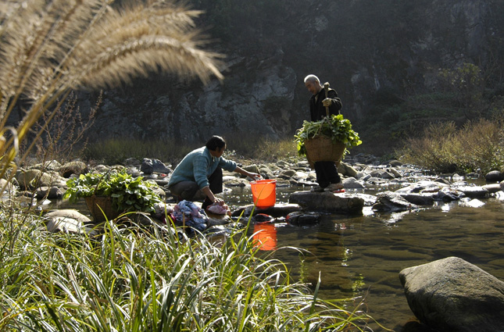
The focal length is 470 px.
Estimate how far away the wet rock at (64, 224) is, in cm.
462.1
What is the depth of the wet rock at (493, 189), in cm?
982.0
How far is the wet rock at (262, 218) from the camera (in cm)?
735.2
